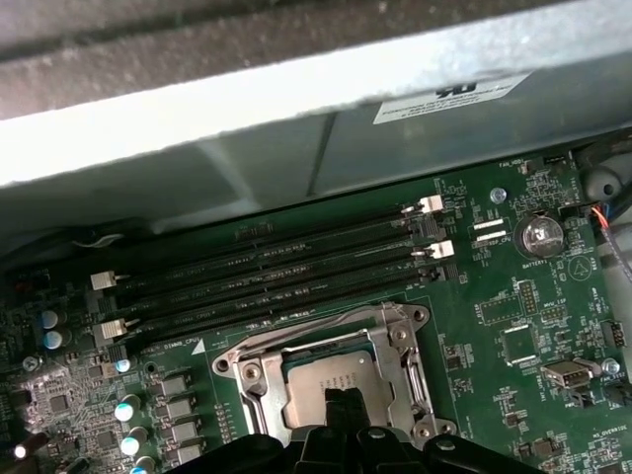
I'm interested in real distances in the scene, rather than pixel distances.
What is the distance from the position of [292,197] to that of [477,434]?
0.143 meters

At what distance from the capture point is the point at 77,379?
0.573 ft

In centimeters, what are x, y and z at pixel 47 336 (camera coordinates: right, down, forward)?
(-11.6, 4.1, 16.7)

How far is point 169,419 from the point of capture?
17.4cm

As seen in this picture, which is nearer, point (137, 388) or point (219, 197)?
point (219, 197)

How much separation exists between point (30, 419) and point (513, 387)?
0.735 ft

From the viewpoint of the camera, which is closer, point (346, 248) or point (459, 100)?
point (459, 100)

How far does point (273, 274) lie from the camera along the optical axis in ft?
0.590

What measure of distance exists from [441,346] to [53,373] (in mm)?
179

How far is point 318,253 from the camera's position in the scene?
181 mm

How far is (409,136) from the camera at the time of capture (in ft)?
0.349

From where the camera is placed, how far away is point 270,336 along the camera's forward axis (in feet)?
0.587

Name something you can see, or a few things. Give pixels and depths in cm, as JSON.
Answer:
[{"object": "coin battery", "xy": [542, 236], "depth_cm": 18.4}]

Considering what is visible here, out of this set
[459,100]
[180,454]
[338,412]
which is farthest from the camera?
[180,454]

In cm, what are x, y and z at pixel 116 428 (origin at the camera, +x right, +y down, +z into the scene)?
(-9.1, 8.4, 17.5)

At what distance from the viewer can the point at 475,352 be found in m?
0.187

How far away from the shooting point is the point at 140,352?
0.176 meters

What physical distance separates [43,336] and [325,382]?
0.412 ft
